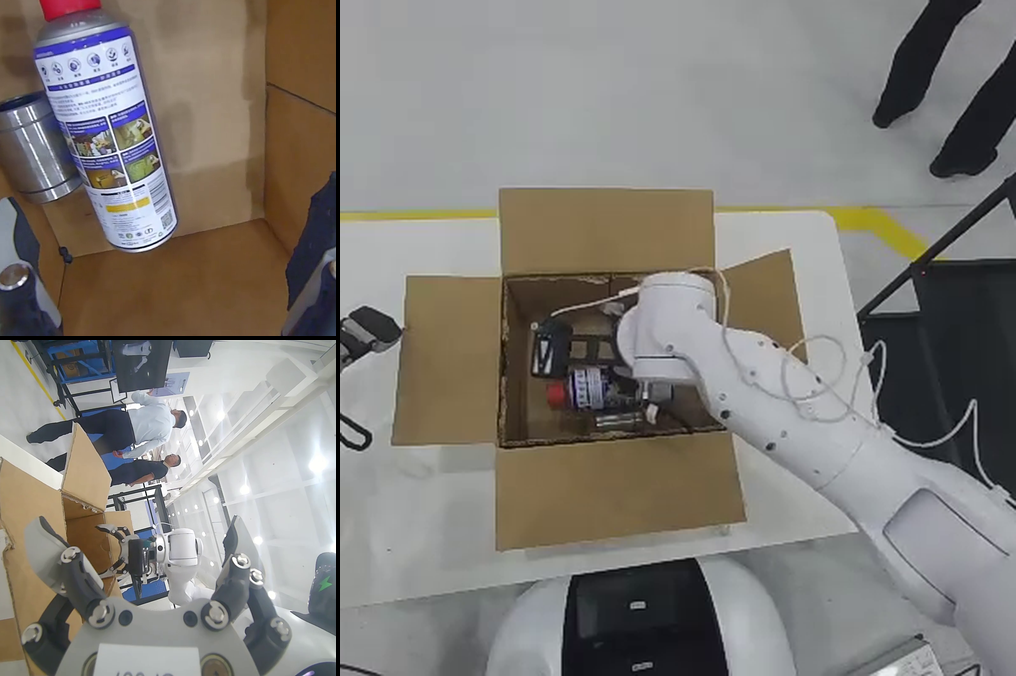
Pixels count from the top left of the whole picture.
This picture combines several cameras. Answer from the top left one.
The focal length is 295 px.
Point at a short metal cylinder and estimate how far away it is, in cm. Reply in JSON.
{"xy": [27, 147], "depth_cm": 19.3}
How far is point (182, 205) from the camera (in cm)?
29.6
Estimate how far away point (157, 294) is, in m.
0.258
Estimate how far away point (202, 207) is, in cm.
30.1
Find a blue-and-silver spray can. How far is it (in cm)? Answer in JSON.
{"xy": [102, 125], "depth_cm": 17.6}
